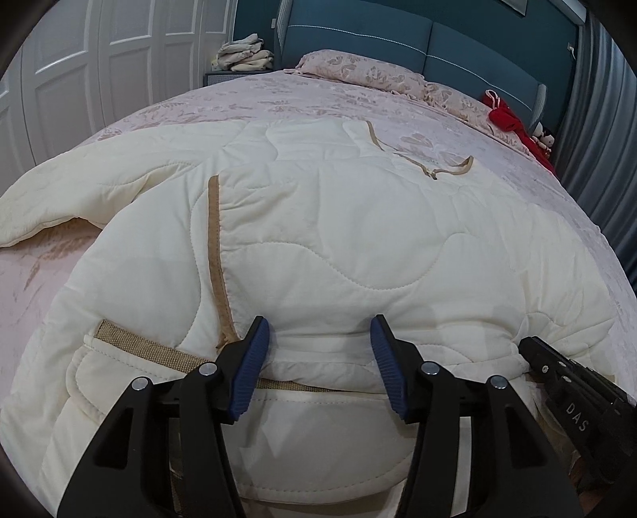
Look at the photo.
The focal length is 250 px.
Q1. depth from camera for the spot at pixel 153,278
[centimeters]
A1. The camera is 9.8 centimeters from the spot at pixel 153,278.

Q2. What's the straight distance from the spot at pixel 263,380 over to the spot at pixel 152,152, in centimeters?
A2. Just about 19.6 centimeters.

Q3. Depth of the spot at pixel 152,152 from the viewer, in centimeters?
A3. Close to 16.0 centimeters.

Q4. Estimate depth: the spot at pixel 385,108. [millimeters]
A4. That's 589 millimeters.

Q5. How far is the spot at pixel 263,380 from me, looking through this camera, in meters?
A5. It's 0.097 meters away.

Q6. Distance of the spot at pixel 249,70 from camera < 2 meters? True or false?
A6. True

